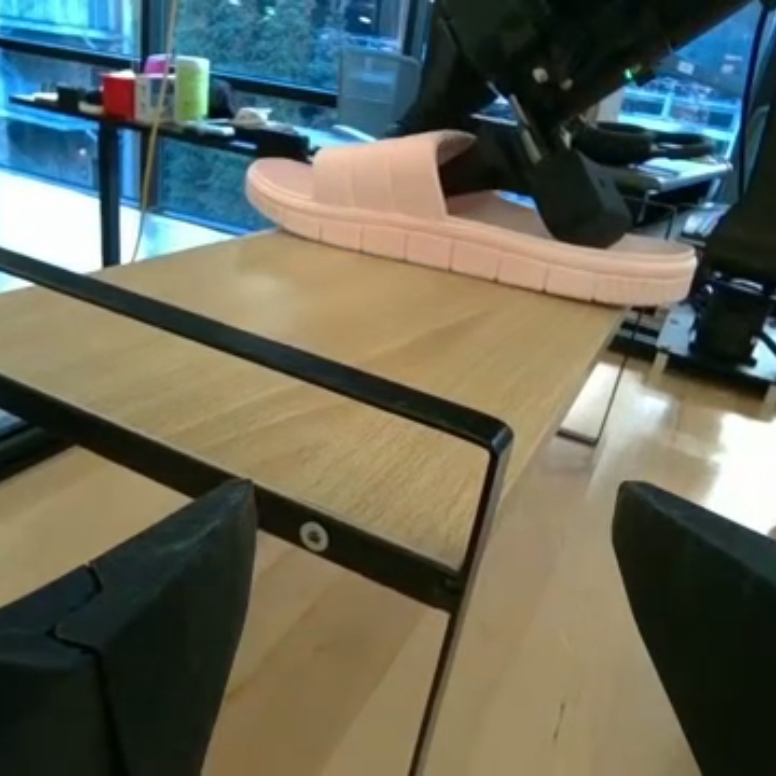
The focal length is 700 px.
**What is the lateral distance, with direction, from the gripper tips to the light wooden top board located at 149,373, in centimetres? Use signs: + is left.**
+7.7

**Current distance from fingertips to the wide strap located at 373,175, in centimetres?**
28.2

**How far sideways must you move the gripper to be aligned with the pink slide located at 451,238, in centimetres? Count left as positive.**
-3.0

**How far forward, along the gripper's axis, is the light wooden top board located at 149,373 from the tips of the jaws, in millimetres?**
103

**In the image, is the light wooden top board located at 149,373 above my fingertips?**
yes

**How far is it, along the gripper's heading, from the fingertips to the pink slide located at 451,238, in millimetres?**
257

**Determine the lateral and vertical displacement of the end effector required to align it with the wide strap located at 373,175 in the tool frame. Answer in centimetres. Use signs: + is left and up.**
+0.9, +3.9

